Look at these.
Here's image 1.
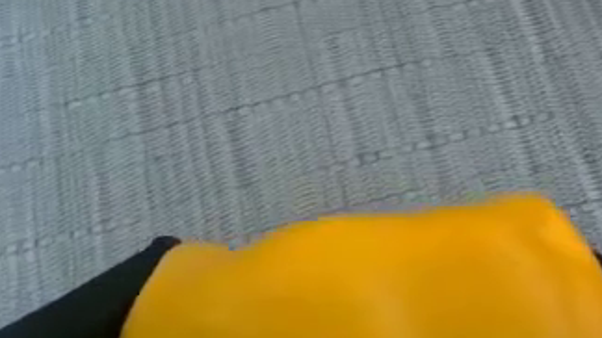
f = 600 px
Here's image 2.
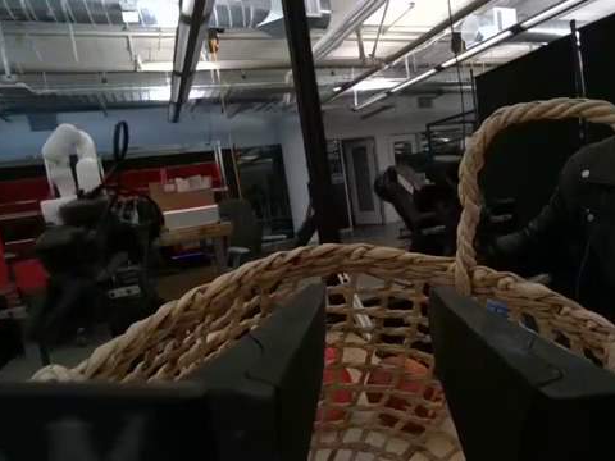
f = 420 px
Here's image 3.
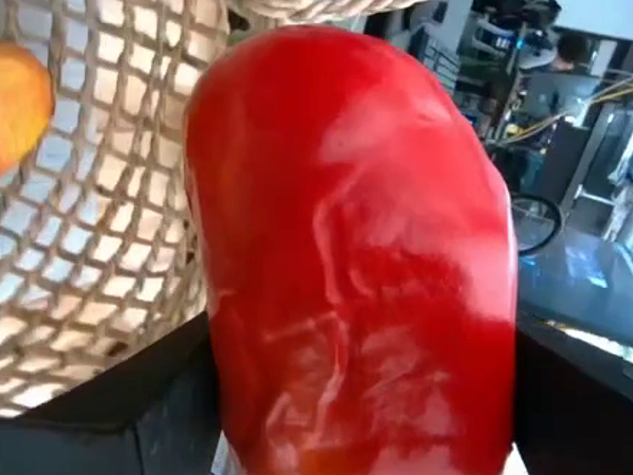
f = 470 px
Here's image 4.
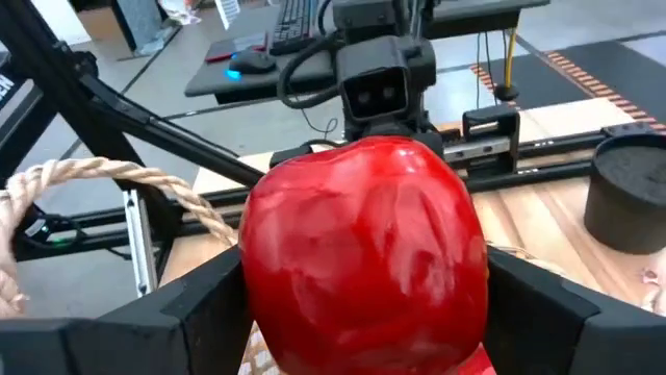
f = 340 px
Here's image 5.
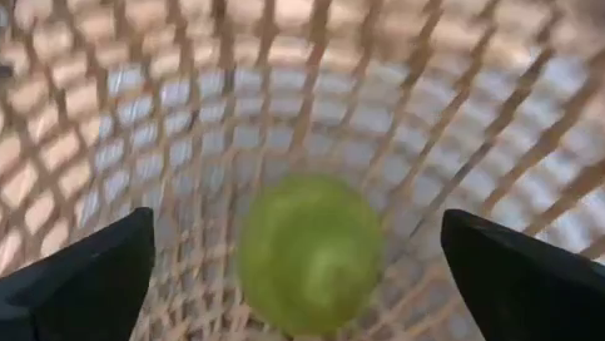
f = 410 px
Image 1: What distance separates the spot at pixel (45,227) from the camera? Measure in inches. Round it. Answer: Its depth is about 5 inches.
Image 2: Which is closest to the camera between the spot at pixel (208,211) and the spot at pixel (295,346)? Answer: The spot at pixel (295,346), it seems.
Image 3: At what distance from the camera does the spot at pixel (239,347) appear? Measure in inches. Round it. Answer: Somewhere near 3 inches.
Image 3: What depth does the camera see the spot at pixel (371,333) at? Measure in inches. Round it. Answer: It's roughly 3 inches from the lens.
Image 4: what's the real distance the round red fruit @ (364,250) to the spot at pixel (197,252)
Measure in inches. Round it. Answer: Around 19 inches, point to point.
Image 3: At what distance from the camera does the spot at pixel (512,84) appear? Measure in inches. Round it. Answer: 135 inches, roughly.
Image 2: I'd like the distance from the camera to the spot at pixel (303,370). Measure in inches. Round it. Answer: 3 inches from the camera.
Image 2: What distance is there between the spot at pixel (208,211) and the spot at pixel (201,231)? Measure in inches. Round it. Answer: Estimated: 7 inches.
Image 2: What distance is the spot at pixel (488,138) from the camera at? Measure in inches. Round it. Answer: 9 inches, roughly.
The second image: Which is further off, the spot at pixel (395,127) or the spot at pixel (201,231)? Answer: Farther: the spot at pixel (395,127)
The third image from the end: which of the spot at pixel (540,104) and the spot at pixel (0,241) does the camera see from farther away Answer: I'd go with the spot at pixel (540,104).
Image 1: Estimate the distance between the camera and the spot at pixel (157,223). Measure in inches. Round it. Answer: Depth: 5 inches.
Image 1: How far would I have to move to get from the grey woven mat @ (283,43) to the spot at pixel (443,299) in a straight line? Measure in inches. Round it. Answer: Around 4 inches.
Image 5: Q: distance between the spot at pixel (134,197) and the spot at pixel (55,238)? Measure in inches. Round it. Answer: That's roughly 2 inches.
